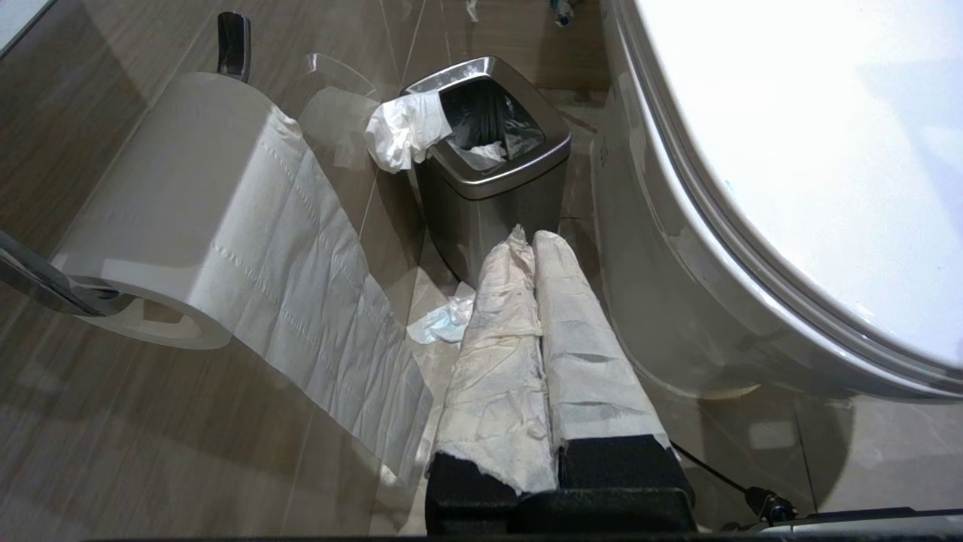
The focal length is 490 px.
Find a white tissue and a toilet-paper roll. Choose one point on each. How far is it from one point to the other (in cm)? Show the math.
White tissue: at (409, 126), depth: about 63.4 cm
Toilet-paper roll: at (212, 230), depth: about 18.3 cm
Offset in the image plane: about 17.8 cm
Depth offset = 63.4 - 18.3 = 45.1 cm
Total distance = sqrt(offset in the image plane^2 + depth offset^2) = sqrt(17.8^2 + 45.1^2) = 48.5 cm
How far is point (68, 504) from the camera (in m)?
0.228
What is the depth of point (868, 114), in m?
0.398
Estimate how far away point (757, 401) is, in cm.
70.3
